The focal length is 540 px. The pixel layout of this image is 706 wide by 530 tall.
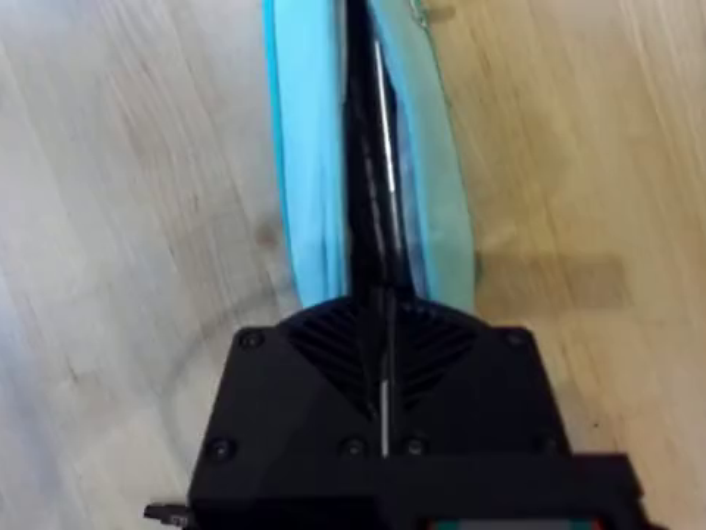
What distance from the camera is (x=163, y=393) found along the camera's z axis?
0.30m

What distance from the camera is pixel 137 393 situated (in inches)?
11.92

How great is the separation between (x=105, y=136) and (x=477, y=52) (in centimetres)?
20.6

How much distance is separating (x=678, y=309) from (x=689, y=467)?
8.8cm

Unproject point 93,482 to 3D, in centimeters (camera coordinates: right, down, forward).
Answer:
(-14.3, 12.0, 30.6)

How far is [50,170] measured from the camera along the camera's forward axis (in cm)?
29.9

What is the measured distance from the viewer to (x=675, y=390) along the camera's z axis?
0.29 metres

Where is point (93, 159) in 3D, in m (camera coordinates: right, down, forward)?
(-0.140, -0.057, 0.298)

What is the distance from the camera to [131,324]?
0.987ft

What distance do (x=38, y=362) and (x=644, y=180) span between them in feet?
1.13

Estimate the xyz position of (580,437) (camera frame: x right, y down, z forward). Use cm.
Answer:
(12.6, 9.6, 29.3)

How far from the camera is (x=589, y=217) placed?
0.29 m

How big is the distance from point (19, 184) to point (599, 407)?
1.112 feet

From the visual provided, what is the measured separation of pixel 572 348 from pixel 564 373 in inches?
0.58

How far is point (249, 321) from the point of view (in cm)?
29.8

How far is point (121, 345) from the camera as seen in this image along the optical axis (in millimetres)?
302

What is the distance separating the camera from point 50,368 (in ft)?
1.00

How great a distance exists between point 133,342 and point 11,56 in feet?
0.55
